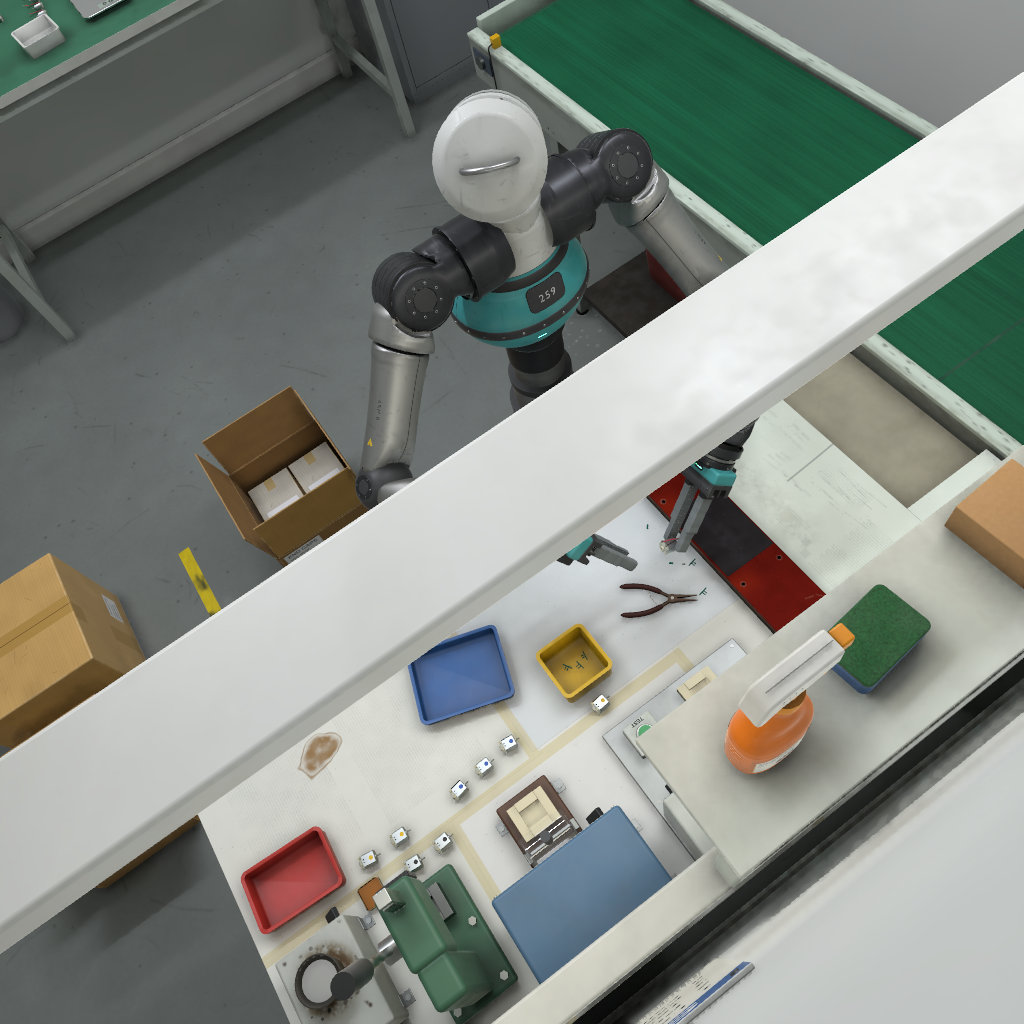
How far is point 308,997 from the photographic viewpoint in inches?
42.38

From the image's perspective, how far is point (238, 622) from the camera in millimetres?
537

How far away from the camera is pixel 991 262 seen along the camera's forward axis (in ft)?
5.091

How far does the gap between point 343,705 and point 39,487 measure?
259.7cm

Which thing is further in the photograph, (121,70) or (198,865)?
(121,70)

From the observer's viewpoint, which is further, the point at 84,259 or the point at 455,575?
the point at 84,259

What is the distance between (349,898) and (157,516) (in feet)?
5.483

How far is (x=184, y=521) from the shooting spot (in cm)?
252.5

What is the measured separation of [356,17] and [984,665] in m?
3.366

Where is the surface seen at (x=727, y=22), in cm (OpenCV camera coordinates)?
(51.9, -117.8, 200.2)

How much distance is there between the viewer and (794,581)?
1.307 m

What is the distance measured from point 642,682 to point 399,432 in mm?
537

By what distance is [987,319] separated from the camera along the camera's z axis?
149.6 centimetres

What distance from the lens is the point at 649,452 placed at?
0.545 m

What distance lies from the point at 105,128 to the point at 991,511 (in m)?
3.337

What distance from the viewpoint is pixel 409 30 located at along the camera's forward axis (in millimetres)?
3033

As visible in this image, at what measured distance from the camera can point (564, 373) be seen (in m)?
1.522

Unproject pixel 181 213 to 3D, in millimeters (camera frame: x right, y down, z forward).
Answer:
(-1273, -1150, 3203)

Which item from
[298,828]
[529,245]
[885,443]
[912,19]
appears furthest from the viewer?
[912,19]

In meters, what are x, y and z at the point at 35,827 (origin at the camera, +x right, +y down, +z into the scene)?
(-0.284, 0.188, 0.496)

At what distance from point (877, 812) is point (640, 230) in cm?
103.1

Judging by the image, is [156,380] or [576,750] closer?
[576,750]

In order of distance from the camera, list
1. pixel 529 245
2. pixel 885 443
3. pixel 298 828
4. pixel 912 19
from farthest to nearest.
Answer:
pixel 912 19
pixel 885 443
pixel 298 828
pixel 529 245
